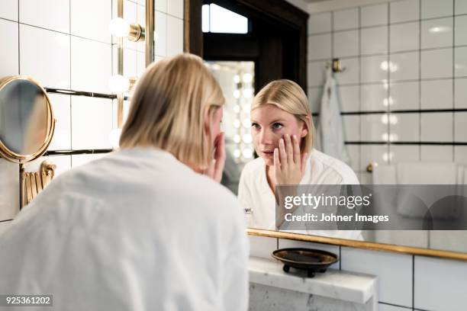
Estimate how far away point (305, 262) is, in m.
1.153
